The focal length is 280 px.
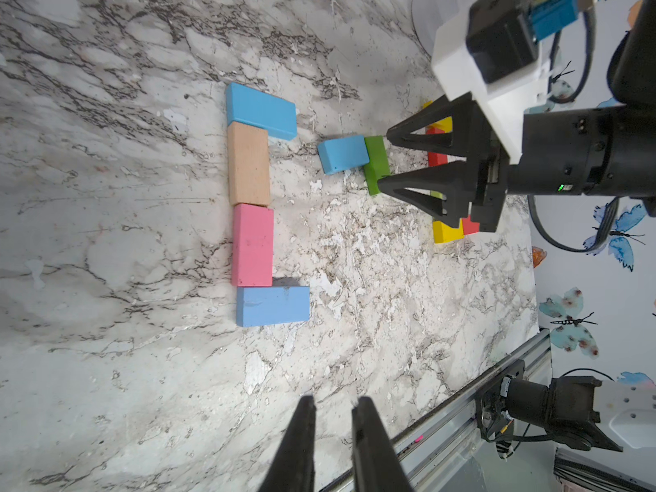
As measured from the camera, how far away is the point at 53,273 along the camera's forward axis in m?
0.161

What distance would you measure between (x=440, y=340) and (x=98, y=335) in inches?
15.07

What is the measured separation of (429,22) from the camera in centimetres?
38.9

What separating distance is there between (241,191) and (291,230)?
0.059 metres

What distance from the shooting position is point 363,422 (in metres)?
0.076

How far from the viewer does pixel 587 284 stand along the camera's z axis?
0.633 metres

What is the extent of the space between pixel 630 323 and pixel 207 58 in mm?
881

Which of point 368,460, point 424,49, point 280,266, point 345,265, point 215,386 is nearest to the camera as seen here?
point 368,460

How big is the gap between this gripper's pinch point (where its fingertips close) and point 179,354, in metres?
0.149

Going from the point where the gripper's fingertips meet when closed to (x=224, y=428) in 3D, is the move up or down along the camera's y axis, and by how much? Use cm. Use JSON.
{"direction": "down", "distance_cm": 7.9}

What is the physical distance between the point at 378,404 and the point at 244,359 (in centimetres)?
17.2

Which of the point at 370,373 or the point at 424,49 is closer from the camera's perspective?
the point at 370,373

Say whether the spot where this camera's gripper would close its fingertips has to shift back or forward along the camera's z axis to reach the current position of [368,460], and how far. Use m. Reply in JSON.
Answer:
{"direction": "back", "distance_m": 0.031}

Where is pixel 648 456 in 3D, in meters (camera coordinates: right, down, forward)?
(0.654, 0.402, 0.540)

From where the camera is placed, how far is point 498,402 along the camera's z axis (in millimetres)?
450

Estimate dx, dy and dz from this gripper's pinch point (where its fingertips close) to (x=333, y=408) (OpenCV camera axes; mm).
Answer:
(4, 100, 178)

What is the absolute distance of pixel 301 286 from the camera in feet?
0.799

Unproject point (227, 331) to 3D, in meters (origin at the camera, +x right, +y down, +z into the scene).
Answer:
(-0.079, 0.064, 0.217)

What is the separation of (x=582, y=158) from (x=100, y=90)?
1.012ft

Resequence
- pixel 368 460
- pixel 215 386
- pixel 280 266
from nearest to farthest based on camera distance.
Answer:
1. pixel 368 460
2. pixel 215 386
3. pixel 280 266

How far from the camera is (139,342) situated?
183 millimetres

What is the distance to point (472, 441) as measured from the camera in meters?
0.421

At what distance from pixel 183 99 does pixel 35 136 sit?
0.089 metres

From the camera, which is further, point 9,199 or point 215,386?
point 215,386

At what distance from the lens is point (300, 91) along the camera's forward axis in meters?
0.276

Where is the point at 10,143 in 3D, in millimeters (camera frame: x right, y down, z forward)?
(-175, -53, 156)

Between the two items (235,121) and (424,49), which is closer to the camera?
(235,121)
